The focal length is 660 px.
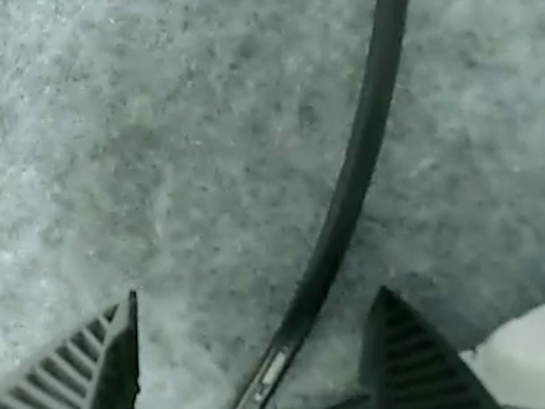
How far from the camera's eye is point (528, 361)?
11.5cm

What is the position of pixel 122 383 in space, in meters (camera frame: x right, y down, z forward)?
(-0.025, 0.030, 0.108)

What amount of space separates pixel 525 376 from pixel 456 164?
4.2 cm

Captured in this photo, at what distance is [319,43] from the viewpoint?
0.136 meters

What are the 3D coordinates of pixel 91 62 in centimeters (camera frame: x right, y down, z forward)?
(-4.0, -3.2, 14.4)

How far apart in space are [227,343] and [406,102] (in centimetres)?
6.4

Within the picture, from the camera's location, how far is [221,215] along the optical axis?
143 millimetres

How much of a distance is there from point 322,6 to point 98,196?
0.208 ft

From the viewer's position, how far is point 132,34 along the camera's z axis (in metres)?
0.142

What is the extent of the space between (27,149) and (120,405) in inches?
2.71

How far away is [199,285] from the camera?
0.477 ft

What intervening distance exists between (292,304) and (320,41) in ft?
0.178

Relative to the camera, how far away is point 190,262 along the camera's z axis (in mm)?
145

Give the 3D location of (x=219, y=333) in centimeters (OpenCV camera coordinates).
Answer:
(-1.2, 2.9, 14.6)

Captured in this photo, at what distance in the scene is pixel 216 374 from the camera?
0.147 meters

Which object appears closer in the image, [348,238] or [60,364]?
[60,364]

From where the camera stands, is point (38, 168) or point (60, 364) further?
point (38, 168)

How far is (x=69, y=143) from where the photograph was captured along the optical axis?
14.6 centimetres

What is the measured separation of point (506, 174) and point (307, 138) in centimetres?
3.9

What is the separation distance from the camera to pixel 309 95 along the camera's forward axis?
0.451ft
